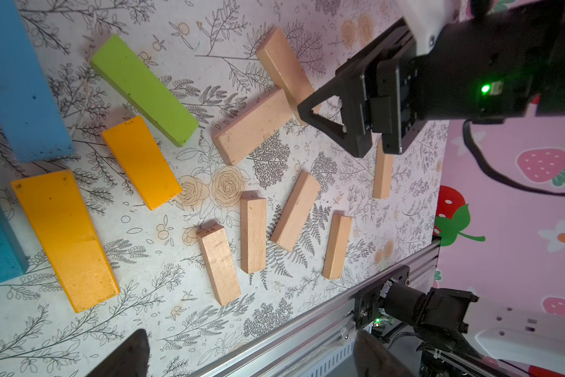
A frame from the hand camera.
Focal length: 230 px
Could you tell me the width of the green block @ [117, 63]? 1.0 inches
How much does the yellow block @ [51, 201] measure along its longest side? 3.5 inches
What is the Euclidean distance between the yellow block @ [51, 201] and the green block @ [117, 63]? 3.7 inches
